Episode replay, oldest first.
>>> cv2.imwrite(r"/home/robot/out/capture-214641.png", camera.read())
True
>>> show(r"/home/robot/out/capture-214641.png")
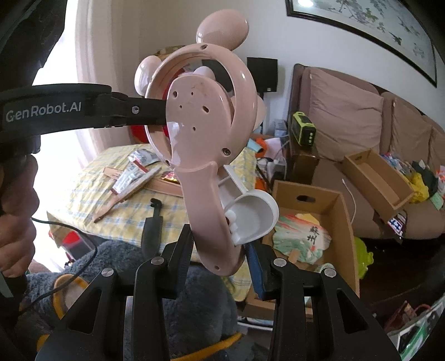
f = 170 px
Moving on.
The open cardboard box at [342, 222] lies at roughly 40 cm from the camera.
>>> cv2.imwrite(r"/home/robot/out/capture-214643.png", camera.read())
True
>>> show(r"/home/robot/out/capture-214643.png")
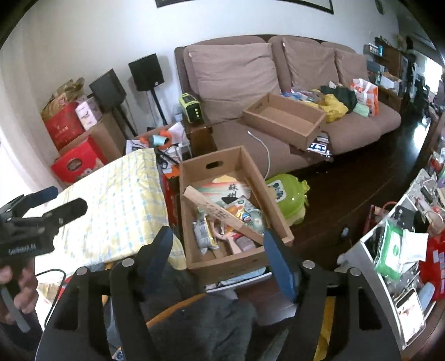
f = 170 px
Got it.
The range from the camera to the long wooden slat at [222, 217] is 43 cm.
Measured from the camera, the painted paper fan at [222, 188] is 62 cm away.
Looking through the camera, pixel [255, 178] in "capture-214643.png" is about 52 cm away.
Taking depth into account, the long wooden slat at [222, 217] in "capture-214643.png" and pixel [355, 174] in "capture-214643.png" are 119 cm apart.
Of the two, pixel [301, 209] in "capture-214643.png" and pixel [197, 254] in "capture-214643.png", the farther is pixel [301, 209] in "capture-214643.png".
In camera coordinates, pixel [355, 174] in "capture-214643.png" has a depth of 100 cm.
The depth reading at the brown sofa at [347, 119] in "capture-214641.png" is 68 cm.
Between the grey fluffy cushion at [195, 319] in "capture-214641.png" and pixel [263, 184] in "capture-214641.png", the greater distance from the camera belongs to pixel [263, 184] in "capture-214641.png".
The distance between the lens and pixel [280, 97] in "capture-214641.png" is 105 cm.
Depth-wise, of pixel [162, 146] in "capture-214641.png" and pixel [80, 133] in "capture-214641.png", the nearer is pixel [162, 146] in "capture-214641.png".
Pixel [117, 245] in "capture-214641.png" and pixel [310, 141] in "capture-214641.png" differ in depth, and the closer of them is pixel [117, 245] in "capture-214641.png".
